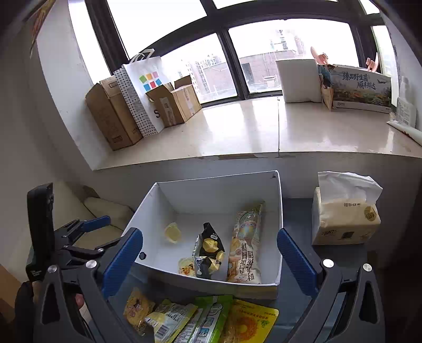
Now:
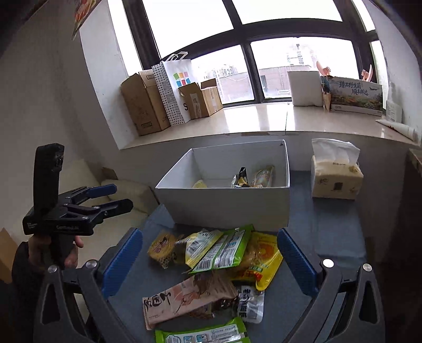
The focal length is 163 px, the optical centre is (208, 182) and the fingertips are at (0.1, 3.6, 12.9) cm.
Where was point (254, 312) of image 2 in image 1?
out of view
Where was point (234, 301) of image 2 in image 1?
out of view
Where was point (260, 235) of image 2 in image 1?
[243, 304]
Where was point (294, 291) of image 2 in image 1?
out of view
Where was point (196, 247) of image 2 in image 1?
[165, 331]
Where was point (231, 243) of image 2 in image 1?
[203, 330]
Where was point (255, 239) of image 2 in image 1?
[236, 309]
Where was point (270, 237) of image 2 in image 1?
[255, 308]
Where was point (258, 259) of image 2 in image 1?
[236, 342]
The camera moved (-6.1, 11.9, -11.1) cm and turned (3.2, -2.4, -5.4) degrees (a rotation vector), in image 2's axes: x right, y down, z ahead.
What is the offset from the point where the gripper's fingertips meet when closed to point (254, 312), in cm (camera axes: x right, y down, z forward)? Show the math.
In image 1: out of view, so can't triangulate
Estimated depth ≈ 17.9 cm
Right of the camera ≈ 7.0 cm
Down from the camera ≈ 19.5 cm
From the fingertips = (right, down, depth) − fingertips = (7.0, 19.5, 17.9) − (0.1, 3.6, 12.9) = (6.9, 15.9, 5.0) cm
Would the fingertips close on that exact spot? no
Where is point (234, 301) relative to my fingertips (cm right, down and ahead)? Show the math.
In image 1: out of view, so can't triangulate
Estimated depth ≈ 20.5 cm
Right of the camera ≈ 4.2 cm
Down from the camera ≈ 18.9 cm
From the fingertips = (right, down, depth) − fingertips = (4.2, 18.9, 20.5) − (0.1, 3.6, 12.9) = (4.1, 15.3, 7.6) cm
Would the fingertips close on that exact spot? no
